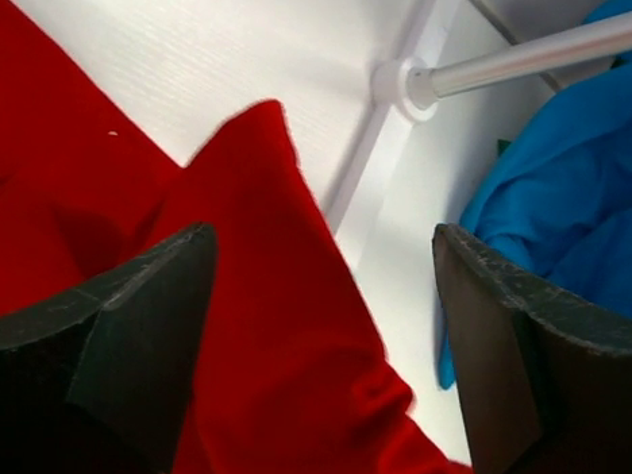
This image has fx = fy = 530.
**Question:** The red fabric located at (38, 188): nearer than 10cm to the end effector's fingertips? (Y/N)
**Answer:** N

